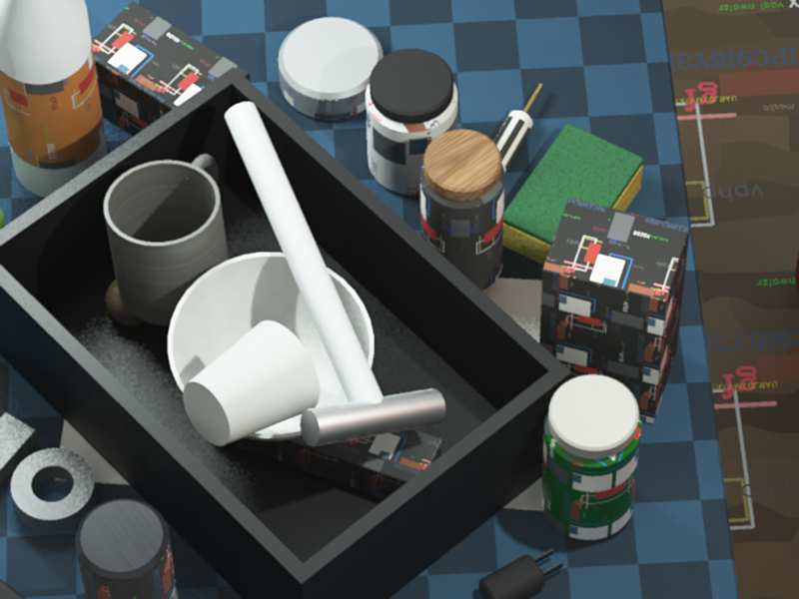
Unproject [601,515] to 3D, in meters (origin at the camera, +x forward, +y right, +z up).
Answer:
(2.392, 0.148, -0.159)

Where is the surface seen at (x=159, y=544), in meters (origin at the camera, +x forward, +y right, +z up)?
(2.290, -0.169, -0.172)

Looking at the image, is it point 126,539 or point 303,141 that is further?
point 303,141

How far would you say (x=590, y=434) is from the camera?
232.5 cm

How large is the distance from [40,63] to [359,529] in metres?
0.450

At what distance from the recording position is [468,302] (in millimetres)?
2409

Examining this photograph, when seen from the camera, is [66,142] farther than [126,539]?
Yes

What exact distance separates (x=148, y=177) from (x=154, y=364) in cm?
14.9

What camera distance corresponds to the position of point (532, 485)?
2453mm

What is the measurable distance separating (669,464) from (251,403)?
0.343m

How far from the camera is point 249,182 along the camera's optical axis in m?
2.610

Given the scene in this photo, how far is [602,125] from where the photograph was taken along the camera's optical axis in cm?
264.3

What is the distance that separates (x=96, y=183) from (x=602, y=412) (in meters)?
0.435

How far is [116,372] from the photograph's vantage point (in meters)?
2.510

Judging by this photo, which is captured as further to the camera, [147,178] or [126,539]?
[147,178]

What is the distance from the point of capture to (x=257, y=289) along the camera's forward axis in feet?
8.070

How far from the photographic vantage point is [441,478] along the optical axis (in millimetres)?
2327
